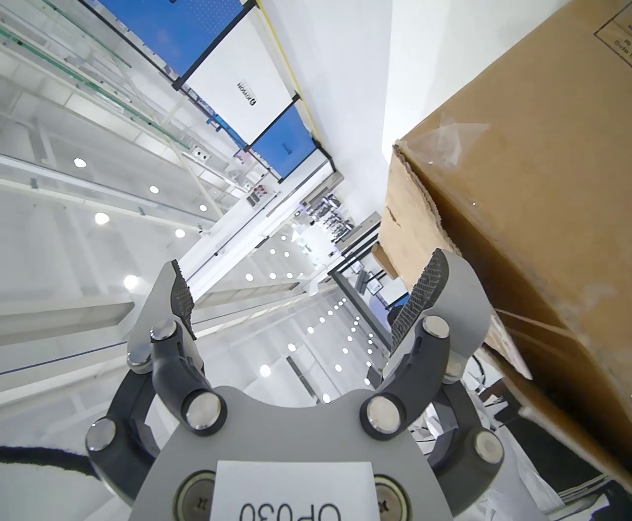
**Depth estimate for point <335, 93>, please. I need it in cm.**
220.2

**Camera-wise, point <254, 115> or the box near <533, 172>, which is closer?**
box near <533, 172>

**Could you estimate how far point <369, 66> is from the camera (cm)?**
147.1

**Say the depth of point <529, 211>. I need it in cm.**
8.4

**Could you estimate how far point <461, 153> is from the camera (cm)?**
9.7

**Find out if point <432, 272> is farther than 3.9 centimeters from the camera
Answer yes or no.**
yes

